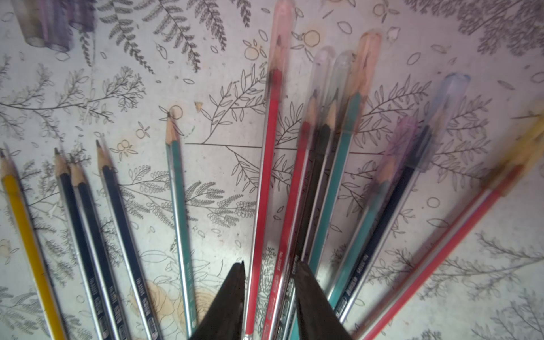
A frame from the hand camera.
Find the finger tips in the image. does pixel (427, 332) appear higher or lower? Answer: In the image, pixel (427, 332) appears lower than the finger tips.
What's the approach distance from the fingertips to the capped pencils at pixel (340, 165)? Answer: 3.1 centimetres.
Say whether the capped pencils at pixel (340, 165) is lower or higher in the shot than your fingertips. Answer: The capped pencils at pixel (340, 165) is higher in the shot.
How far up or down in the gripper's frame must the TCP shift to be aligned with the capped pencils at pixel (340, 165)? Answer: Go 4.2 centimetres up.
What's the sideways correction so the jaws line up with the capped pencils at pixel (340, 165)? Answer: I'd say 3.8 centimetres right.
